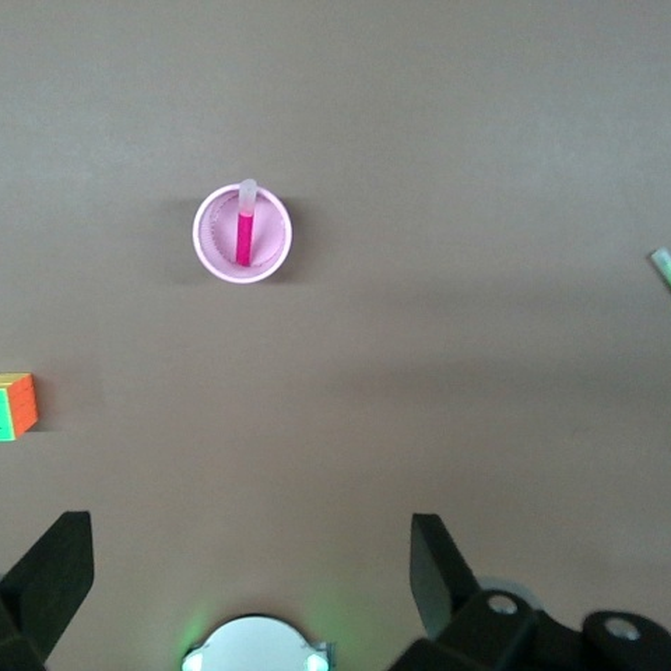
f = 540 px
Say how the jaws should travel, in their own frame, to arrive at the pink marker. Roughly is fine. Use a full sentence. To bring the fingertips to the pink marker, the gripper must move 2 centimeters to the left, 17 centimeters up and 33 centimeters forward.
